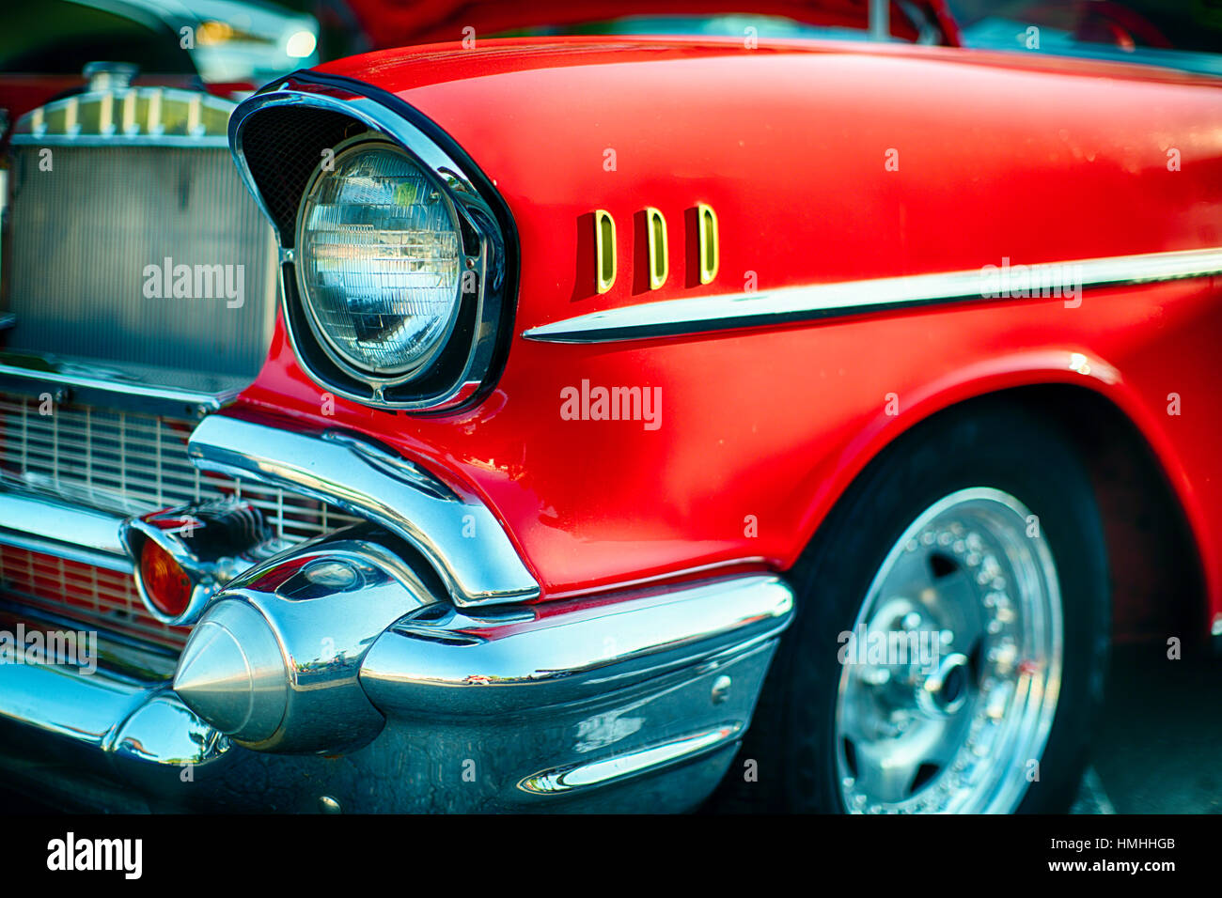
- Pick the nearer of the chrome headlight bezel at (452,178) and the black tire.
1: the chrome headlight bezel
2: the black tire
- 1: the chrome headlight bezel
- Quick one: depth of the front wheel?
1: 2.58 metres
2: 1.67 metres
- 2: 1.67 metres
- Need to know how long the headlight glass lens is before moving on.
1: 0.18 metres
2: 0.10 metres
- 1: 0.18 metres
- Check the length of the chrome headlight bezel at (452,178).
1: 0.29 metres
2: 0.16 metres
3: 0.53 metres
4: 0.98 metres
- 1: 0.29 metres
